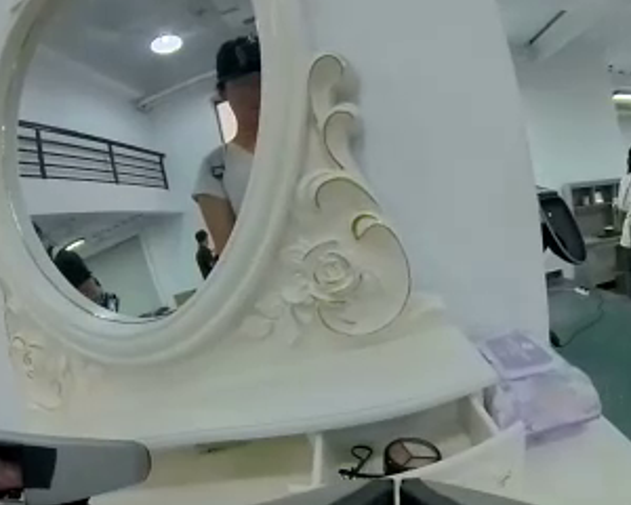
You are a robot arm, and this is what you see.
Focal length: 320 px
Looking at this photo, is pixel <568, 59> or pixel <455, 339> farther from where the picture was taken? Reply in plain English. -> It would be pixel <568, 59>.
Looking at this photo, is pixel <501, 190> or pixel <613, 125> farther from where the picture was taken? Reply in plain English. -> It would be pixel <613, 125>.
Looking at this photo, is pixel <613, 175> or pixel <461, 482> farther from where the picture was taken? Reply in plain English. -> It would be pixel <613, 175>.
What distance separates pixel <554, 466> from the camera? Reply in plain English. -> Its depth is about 17.6 cm.
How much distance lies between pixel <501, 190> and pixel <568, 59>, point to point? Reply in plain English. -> Best guess: 383.4 cm.
